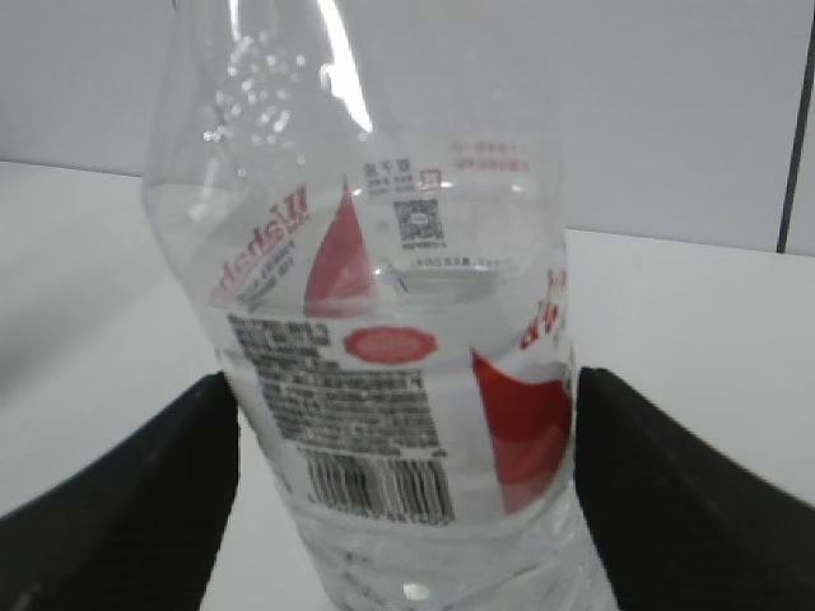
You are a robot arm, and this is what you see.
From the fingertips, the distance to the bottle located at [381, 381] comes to 2.5 centimeters.
